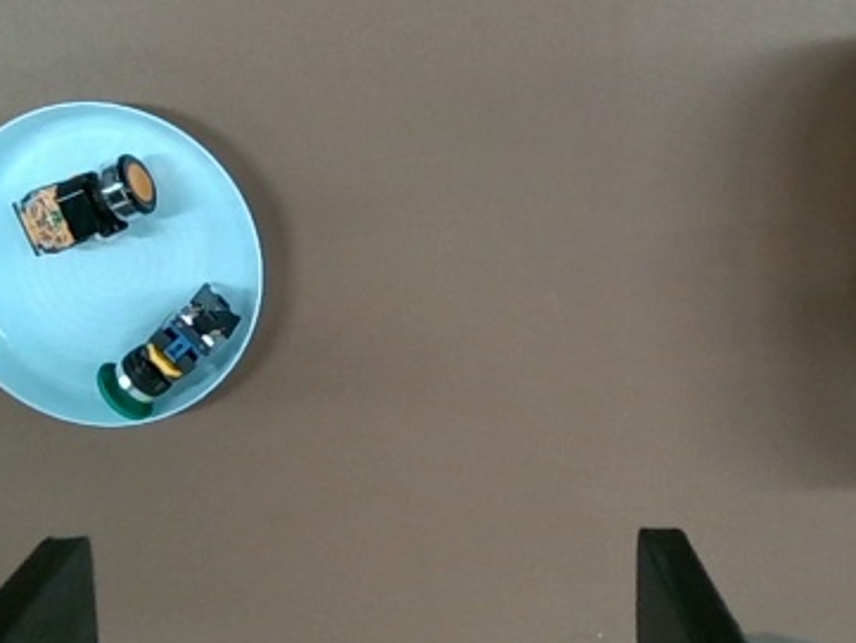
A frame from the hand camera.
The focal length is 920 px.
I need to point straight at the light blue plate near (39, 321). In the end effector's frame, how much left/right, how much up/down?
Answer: Shift 22cm left and 4cm down.
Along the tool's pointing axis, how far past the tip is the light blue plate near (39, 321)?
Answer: 37cm in the pointing direction.
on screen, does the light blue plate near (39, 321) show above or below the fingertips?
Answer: The light blue plate near (39, 321) appears above the fingertips in the picture.
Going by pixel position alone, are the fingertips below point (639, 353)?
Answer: Yes.
